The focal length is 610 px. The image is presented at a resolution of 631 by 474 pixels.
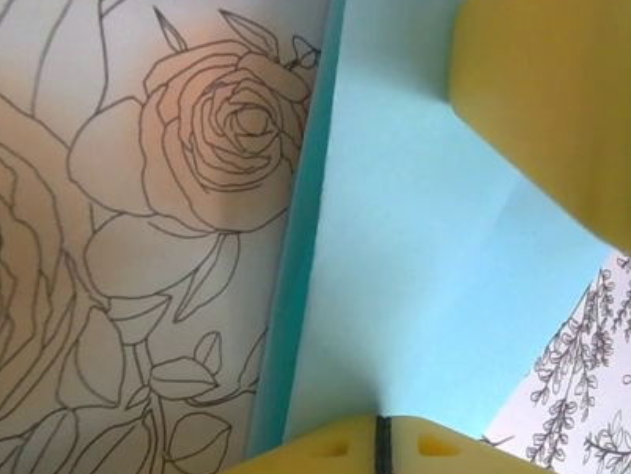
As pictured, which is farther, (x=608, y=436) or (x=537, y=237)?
(x=608, y=436)

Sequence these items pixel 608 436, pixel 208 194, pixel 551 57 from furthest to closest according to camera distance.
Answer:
1. pixel 608 436
2. pixel 208 194
3. pixel 551 57

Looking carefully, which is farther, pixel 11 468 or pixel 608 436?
pixel 608 436

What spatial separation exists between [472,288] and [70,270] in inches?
2.63

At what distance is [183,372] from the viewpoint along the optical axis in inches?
3.29

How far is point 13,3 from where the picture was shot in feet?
0.226

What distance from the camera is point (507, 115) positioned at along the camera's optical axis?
7.2cm

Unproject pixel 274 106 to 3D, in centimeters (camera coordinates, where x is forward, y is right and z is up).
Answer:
(8.8, -0.6, 1.9)

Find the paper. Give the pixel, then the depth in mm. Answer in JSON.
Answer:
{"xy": [414, 266], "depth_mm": 99}

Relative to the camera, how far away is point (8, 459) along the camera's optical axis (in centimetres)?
7.3

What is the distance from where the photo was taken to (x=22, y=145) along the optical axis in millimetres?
71

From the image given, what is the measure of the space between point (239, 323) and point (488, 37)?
0.051 meters

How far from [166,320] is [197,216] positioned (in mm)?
14

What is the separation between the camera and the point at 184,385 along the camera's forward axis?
8.4 centimetres

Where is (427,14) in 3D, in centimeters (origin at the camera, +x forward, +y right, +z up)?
(9.2, 1.7, 3.4)

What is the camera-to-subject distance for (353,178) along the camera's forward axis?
0.304 feet

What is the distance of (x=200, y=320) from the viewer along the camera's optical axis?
0.084 metres
